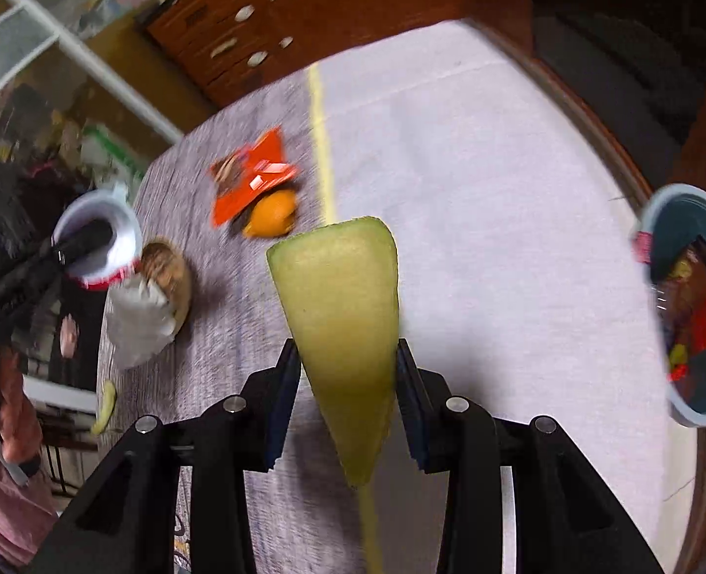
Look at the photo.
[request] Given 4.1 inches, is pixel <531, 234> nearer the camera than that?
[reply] nope
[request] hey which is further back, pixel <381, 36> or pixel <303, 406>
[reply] I think pixel <381, 36>.
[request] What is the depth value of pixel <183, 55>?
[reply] About 33.1 inches from the camera.
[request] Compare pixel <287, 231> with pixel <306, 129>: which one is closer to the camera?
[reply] Pixel <287, 231>, I think.
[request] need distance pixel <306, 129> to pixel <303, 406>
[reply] Estimated: 10.0 inches.
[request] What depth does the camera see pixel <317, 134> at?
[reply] Close to 10.4 inches.
